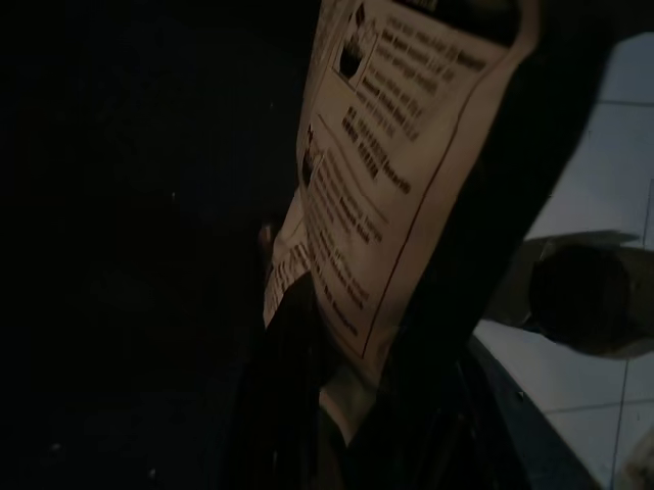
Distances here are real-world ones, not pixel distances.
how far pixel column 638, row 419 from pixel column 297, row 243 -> 1072 millimetres
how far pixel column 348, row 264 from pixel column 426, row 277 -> 15 millimetres
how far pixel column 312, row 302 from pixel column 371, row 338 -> 19 millimetres
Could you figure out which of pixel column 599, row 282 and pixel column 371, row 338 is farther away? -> pixel column 599, row 282
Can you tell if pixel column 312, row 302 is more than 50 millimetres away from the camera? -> yes
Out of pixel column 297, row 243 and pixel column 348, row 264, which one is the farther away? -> pixel column 297, row 243
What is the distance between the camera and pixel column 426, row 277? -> 58 millimetres
